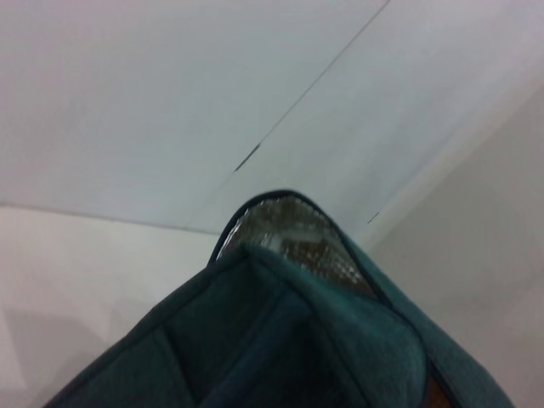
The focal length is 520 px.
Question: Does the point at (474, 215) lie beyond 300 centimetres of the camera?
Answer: No

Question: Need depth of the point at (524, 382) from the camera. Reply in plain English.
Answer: Approximately 144.1 centimetres.

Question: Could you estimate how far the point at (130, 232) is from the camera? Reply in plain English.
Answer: Estimated at 55.0 centimetres.

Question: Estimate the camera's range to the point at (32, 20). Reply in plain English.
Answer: Estimated at 31.5 centimetres.

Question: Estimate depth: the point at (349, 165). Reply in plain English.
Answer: 86.4 centimetres, roughly.

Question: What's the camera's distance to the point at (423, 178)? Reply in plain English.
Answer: 130.3 centimetres, roughly.

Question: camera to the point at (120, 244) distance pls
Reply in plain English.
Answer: That's 51.6 centimetres.

